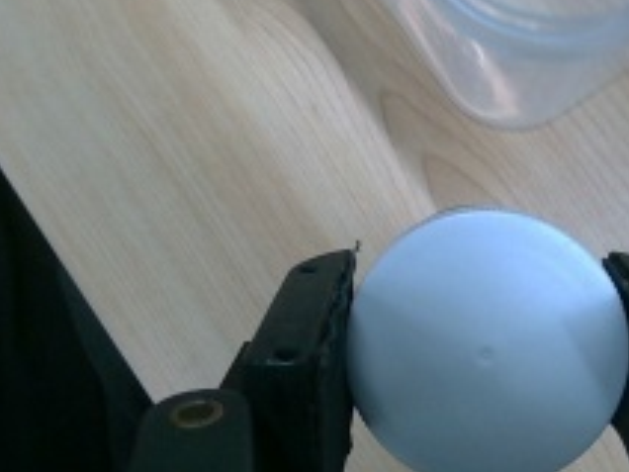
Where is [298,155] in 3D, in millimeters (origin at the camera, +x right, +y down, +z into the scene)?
(-5, -29, 241)

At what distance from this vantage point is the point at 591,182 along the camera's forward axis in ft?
0.715

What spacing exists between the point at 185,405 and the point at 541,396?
0.044 meters

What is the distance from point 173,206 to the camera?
0.818ft

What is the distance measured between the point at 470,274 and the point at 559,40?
17.3 cm

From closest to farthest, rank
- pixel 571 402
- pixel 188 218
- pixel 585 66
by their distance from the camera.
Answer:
pixel 571 402
pixel 585 66
pixel 188 218

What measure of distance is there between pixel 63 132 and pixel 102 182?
0.024 metres

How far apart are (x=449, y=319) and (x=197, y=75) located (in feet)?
0.627

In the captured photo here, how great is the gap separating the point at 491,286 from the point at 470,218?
10 mm

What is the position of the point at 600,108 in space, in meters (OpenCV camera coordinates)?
(0.102, -0.046, 0.219)

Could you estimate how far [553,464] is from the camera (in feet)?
0.267

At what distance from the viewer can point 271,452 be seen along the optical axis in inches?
2.96

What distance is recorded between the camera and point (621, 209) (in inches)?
8.47

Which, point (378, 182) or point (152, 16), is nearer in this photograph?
point (378, 182)

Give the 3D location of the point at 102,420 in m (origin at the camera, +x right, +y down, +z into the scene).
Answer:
(-0.101, 0.090, 0.331)

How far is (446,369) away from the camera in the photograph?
8.3 cm

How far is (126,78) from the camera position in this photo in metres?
0.257

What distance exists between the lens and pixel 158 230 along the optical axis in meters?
0.250

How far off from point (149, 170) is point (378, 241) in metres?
0.089

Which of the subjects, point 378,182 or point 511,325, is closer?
point 511,325

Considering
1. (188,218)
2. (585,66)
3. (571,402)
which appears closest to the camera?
(571,402)

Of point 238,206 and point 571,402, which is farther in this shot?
point 238,206

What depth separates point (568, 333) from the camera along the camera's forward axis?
0.081 m
